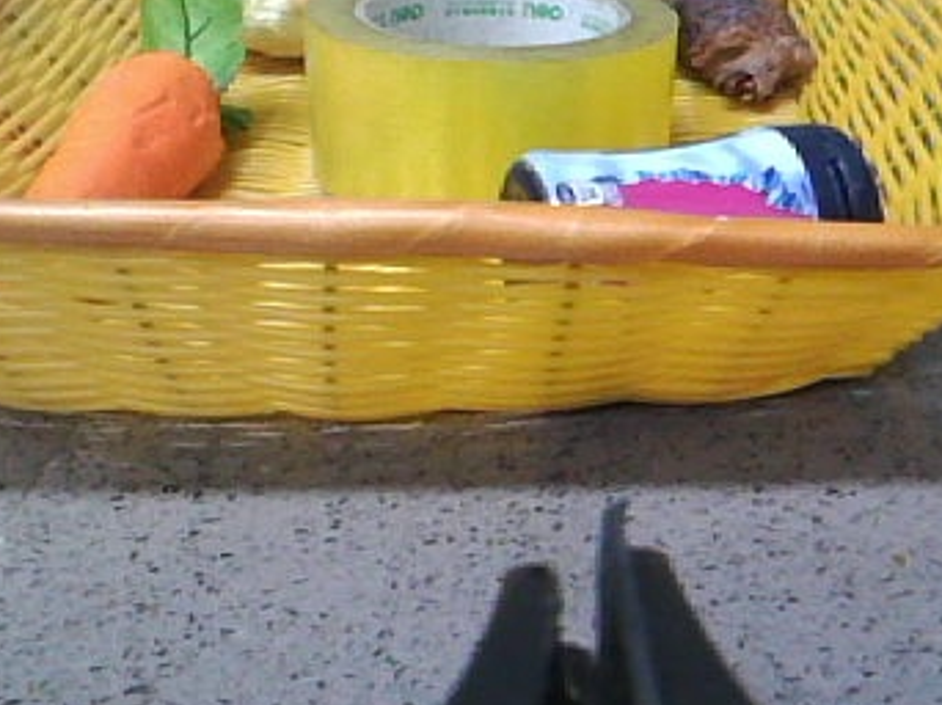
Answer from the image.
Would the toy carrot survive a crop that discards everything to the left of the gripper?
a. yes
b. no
b
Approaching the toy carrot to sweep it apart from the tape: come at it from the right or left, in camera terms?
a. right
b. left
a
